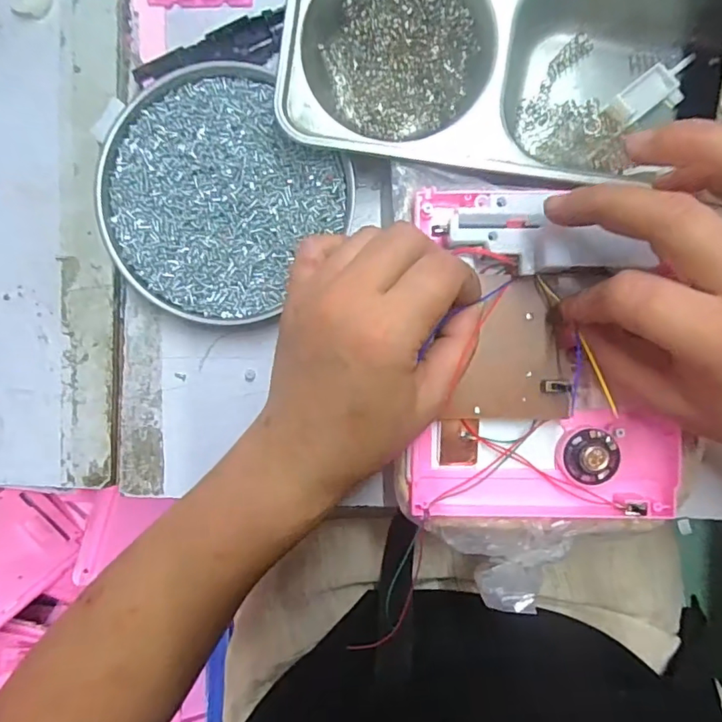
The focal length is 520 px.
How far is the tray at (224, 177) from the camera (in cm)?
28.4
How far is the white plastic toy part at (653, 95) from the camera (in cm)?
28.9
